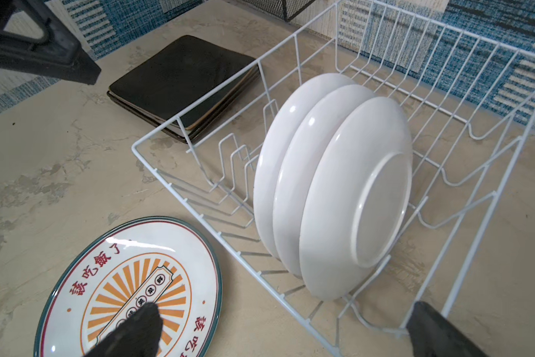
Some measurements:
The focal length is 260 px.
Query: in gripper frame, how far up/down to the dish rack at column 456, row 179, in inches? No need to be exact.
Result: down: 4 inches
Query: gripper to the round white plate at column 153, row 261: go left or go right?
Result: left
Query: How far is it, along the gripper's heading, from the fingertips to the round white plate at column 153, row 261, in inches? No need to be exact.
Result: about 7 inches
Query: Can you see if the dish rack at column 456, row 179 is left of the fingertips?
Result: no
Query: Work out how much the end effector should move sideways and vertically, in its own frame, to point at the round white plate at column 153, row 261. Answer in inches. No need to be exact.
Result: left: 7 inches / down: 6 inches
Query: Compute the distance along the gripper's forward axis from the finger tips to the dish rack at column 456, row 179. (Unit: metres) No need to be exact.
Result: about 0.28 metres
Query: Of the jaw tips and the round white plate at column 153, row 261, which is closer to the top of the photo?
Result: the round white plate at column 153, row 261
